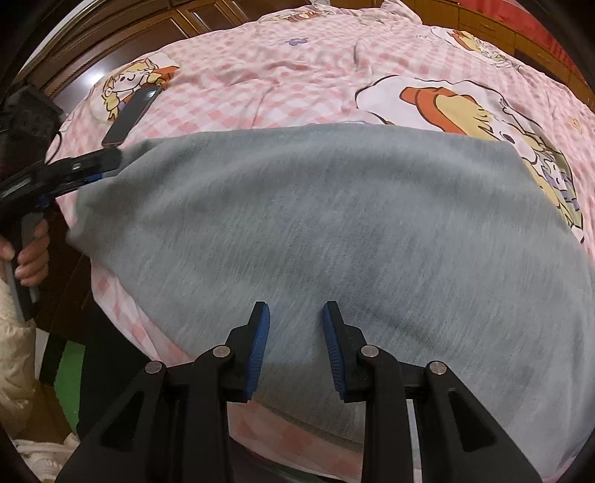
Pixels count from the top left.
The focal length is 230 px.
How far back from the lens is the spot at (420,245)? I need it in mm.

106

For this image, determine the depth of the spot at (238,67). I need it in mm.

316

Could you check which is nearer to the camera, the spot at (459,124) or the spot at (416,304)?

spot at (416,304)

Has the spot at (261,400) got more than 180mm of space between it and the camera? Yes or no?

No

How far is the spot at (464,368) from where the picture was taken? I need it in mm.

81

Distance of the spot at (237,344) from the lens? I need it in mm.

82

